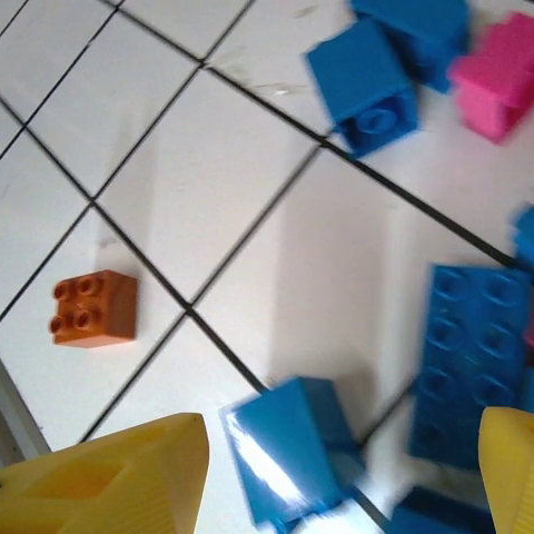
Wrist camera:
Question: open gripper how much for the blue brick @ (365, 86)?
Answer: I'd estimate 0.031m.

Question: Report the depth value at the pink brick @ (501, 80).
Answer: Looks like 0.147m.

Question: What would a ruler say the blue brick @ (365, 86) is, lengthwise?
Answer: I make the blue brick @ (365, 86) about 0.047m.

